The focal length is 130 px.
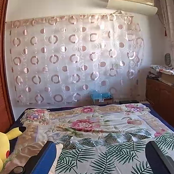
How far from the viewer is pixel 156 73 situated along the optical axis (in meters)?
1.975

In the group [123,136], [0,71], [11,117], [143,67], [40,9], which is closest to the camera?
[123,136]

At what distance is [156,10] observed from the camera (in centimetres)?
180.6

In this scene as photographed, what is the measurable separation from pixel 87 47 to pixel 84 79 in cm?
50.7

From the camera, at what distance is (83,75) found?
6.902 ft

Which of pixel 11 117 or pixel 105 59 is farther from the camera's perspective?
pixel 105 59

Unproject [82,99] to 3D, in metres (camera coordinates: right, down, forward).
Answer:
(-0.083, 0.200, 2.166)

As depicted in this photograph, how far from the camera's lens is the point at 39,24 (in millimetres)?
1858

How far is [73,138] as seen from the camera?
2.994ft

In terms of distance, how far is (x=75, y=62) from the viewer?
2053mm

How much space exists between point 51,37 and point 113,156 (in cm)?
195.6

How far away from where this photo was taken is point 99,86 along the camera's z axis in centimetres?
216.4

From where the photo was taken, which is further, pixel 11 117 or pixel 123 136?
pixel 11 117

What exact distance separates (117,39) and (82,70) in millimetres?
756

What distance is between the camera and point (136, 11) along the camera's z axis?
1.925 meters

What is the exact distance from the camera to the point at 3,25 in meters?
1.009

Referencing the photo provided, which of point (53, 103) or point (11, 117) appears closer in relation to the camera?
point (11, 117)

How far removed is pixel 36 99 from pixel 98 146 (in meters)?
1.860

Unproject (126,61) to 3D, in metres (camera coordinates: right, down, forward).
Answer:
(0.641, -0.439, 2.110)

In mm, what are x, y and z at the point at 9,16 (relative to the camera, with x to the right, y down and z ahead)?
(-1341, -1252, 1757)

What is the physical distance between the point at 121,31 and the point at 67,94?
137.5cm

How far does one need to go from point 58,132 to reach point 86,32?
5.146 feet

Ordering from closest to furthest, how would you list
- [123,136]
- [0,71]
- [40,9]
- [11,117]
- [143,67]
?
[123,136]
[0,71]
[11,117]
[40,9]
[143,67]
